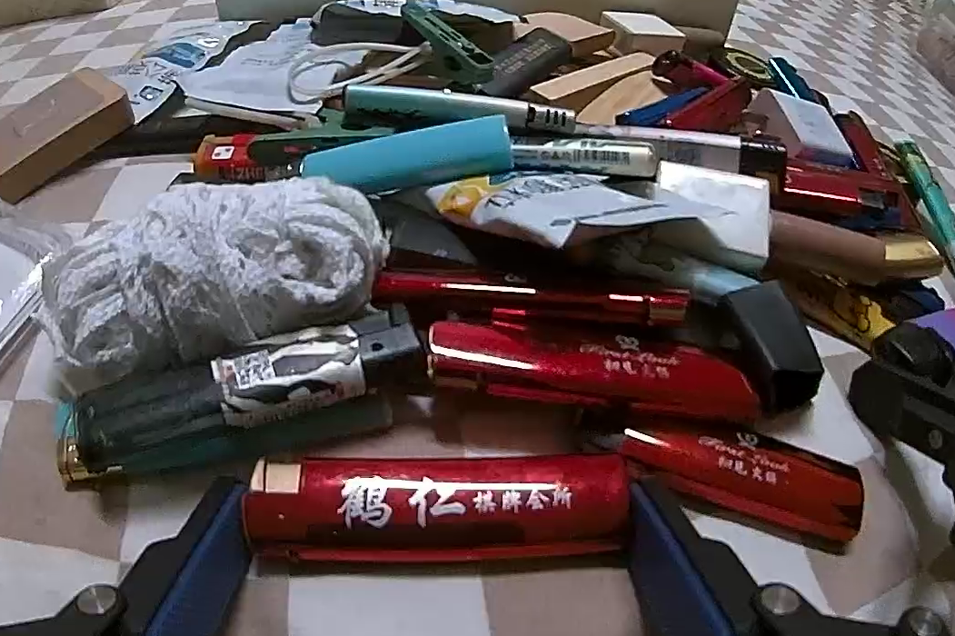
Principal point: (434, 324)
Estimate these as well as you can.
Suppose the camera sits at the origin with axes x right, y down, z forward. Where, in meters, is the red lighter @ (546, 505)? 0.022, 0.033, 0.105
